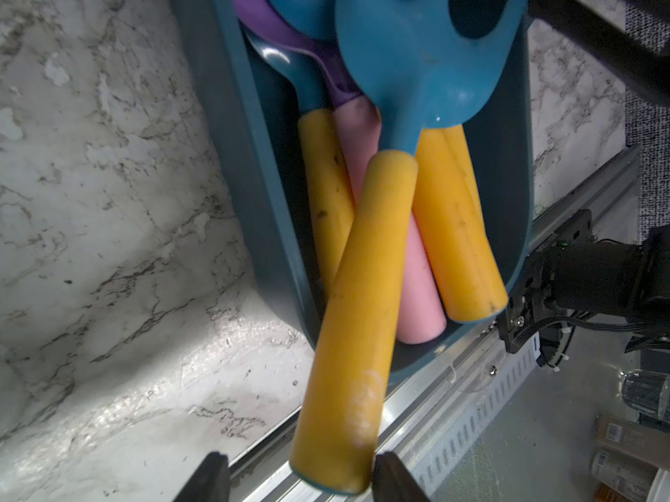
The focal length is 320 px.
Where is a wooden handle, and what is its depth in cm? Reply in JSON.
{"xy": [335, 442], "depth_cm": 7.7}
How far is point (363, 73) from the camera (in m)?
0.113
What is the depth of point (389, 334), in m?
0.089
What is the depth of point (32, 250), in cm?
11.8
